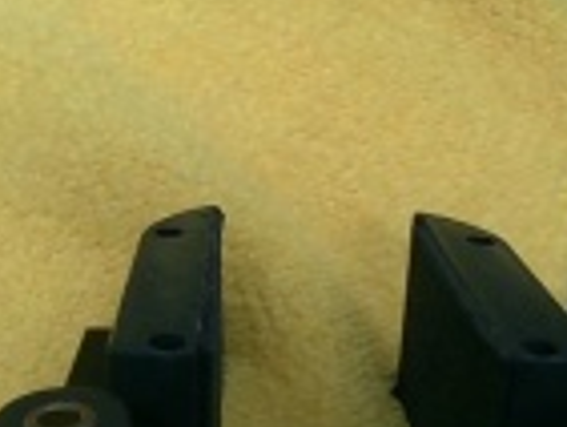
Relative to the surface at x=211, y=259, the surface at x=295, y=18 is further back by 45mm.
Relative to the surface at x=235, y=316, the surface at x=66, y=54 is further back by 21mm.
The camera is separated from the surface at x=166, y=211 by 109mm.
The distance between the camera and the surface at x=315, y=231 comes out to 109mm.
